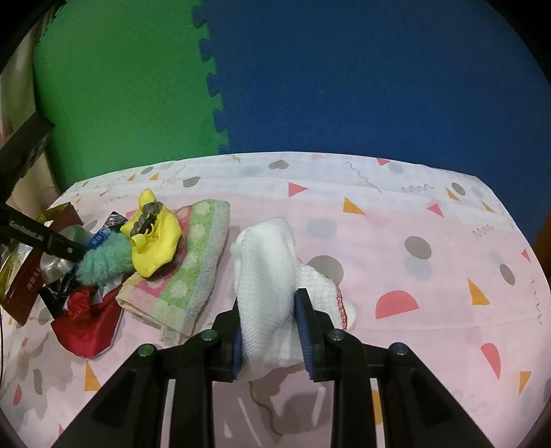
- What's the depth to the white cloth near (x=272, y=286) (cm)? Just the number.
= 10.2
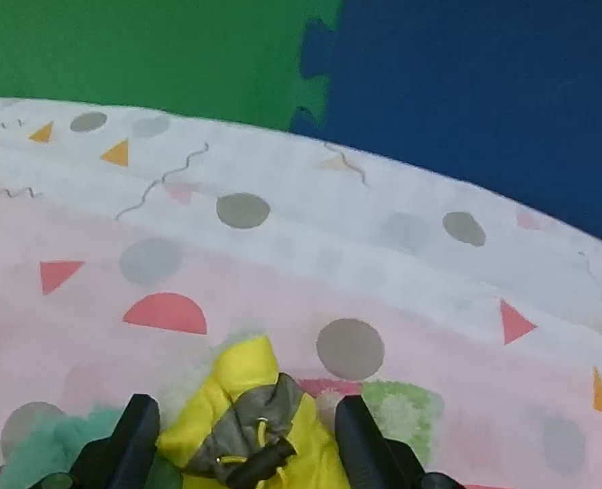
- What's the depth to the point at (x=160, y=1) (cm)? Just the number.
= 27.0
